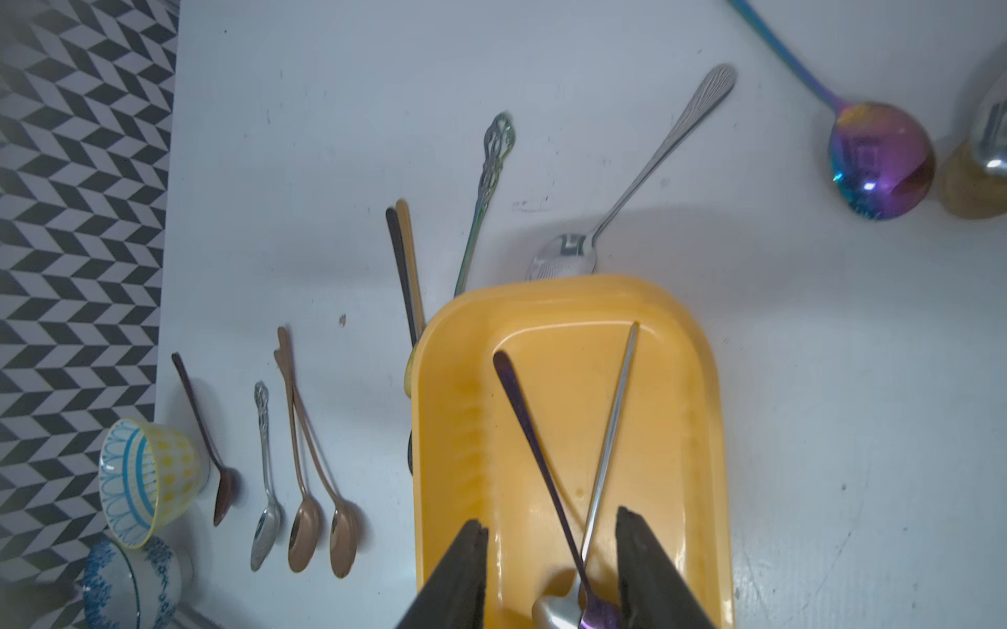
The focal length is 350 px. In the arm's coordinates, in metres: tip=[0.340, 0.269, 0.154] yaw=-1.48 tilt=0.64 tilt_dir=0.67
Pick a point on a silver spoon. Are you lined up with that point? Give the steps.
Silver spoon: at (612, 424)
Where the gripper would land if lowered straight down: (530, 530)
Offset right in the image ≈ 0.001 m
Offset up in the image ≈ 0.002 m
Image right, in the arm's axes = (cos(yaw), sin(yaw)) = (cos(-1.48), sin(-1.48)) = (0.091, -0.996)
Image up, in the arm's axes = (-sin(yaw), cos(yaw)) = (0.996, 0.091)
Move = offset right × image right + offset up × image up = 0.001 × (0.091, -0.996) + 0.002 × (0.996, 0.091) = (0.002, -0.001) m
Target = tip + move = (0.340, 0.269) + (0.002, -0.001) = (0.342, 0.268) m
Distance to move = √(0.002² + (-0.001)²) = 0.002 m
Lined up (within 0.02 m)? 0.002 < 0.02, so yes
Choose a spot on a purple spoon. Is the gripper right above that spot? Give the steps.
Purple spoon: at (532, 431)
Where the gripper would land if lowered straight down: (530, 530)
Offset right in the image ≈ -0.054 m
Offset up in the image ≈ -0.006 m, after correcting for the viewing angle (in raw pixels, the point is above the landing spot)
Image right, in the arm's axes = (cos(yaw), sin(yaw)) = (cos(-1.48), sin(-1.48)) = (0.091, -0.996)
Image up, in the arm's axes = (-sin(yaw), cos(yaw)) = (0.996, 0.091)
Move = offset right × image right + offset up × image up = -0.054 × (0.091, -0.996) + (-0.006) × (0.996, 0.091) = (-0.011, 0.053) m
Target = tip + move = (0.340, 0.269) + (-0.011, 0.053) = (0.329, 0.322) m
Distance to move = √((-0.011)² + 0.053²) = 0.054 m
Lined up (within 0.02 m)? 0.054 ≥ 0.02, so no
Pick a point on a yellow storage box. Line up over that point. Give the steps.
Yellow storage box: at (452, 413)
Where the gripper would land if lowered straight down: (530, 530)
Offset right in the image ≈ -0.097 m
Offset up in the image ≈ 0.007 m
Image right, in the arm's axes = (cos(yaw), sin(yaw)) = (cos(-1.48), sin(-1.48)) = (0.091, -0.996)
Image up, in the arm's axes = (-sin(yaw), cos(yaw)) = (0.996, 0.091)
Move = offset right × image right + offset up × image up = -0.097 × (0.091, -0.996) + 0.007 × (0.996, 0.091) = (-0.002, 0.097) m
Target = tip + move = (0.340, 0.269) + (-0.002, 0.097) = (0.338, 0.366) m
Distance to move = √((-0.002)² + 0.097²) = 0.097 m
Lined up before moving (within 0.02 m)? 0.097 ≥ 0.02, so no
